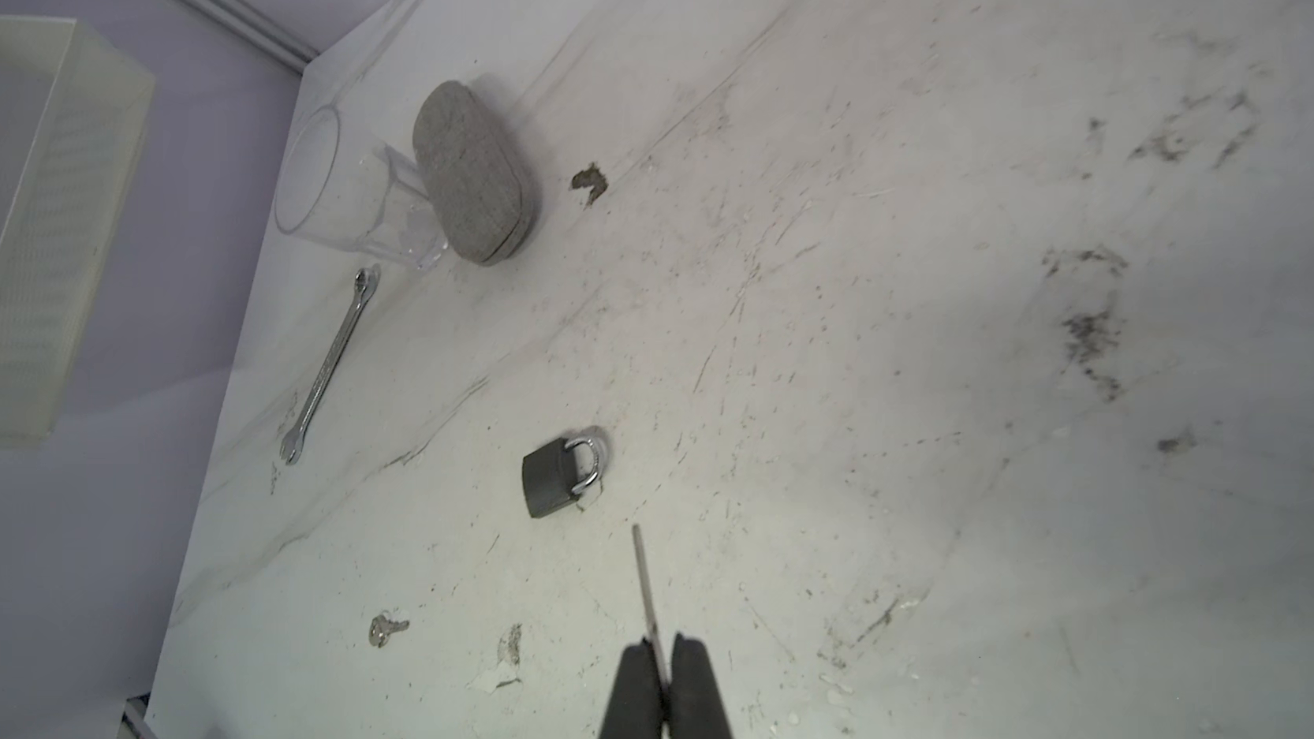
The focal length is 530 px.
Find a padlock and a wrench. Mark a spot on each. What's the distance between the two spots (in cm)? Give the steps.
Padlock: at (554, 485), depth ≈ 26.9 cm
Wrench: at (365, 281), depth ≈ 44.3 cm
Difference across the image ≈ 22.8 cm
Depth difference = 44.3 - 26.9 = 17.4 cm
Straight-line distance = √(difference across the image² + depth difference²) = √(22.8² + 17.4²) = 28.7 cm
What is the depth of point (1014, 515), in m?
0.172
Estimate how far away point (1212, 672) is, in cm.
14.1
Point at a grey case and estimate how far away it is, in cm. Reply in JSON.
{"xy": [481, 189], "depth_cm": 32.3}
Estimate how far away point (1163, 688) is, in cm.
14.5
